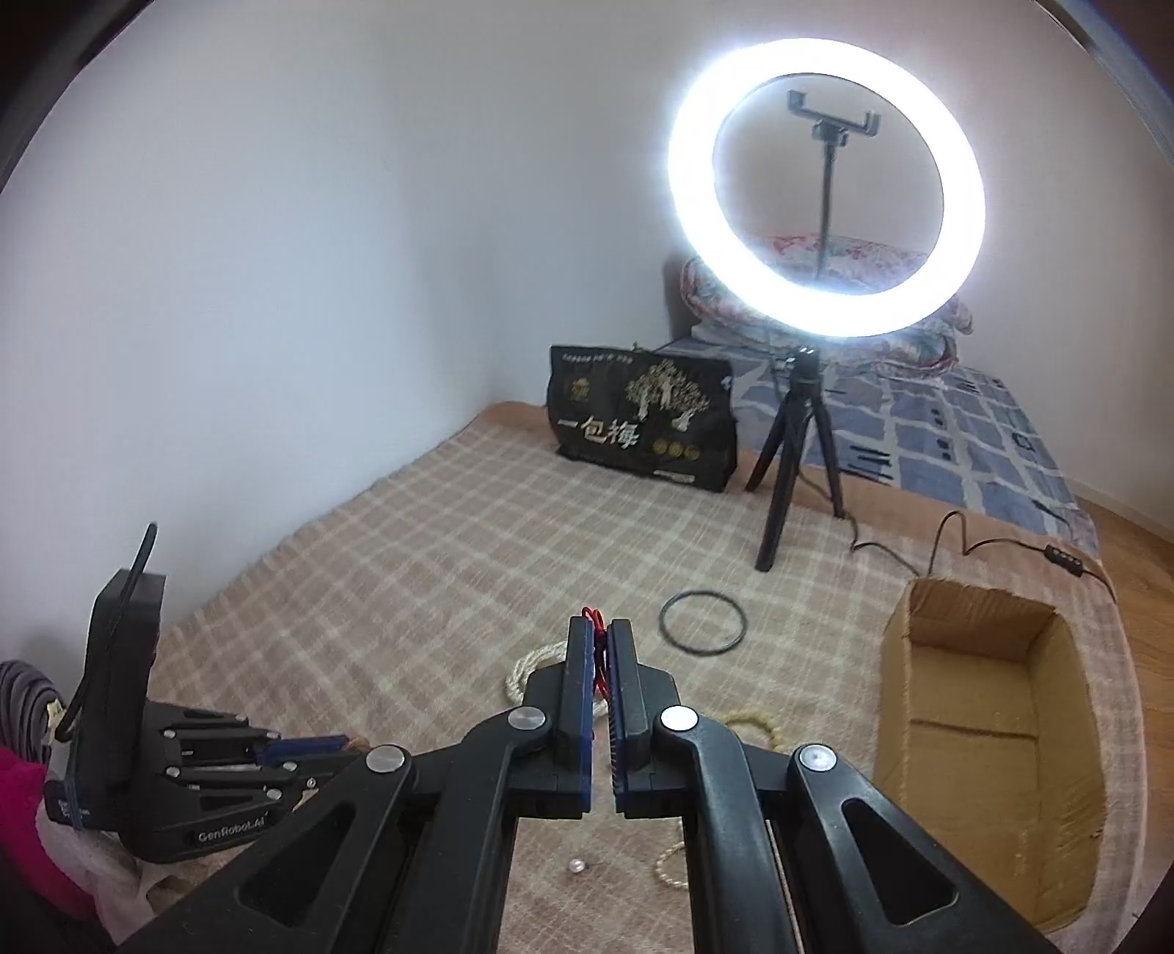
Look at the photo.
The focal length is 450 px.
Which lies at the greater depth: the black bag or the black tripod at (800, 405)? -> The black bag is further away.
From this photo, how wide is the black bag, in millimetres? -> roughly 143 millimeters
